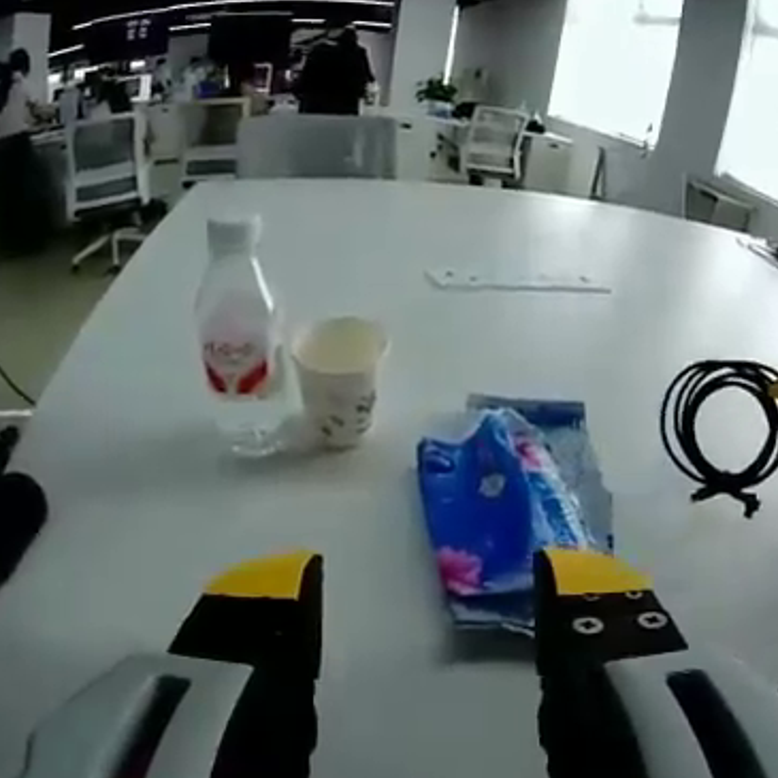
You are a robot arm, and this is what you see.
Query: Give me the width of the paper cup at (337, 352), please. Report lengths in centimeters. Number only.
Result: 5.1
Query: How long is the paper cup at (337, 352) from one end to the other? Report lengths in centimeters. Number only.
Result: 9.4
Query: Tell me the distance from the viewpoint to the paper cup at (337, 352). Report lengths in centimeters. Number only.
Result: 31.9
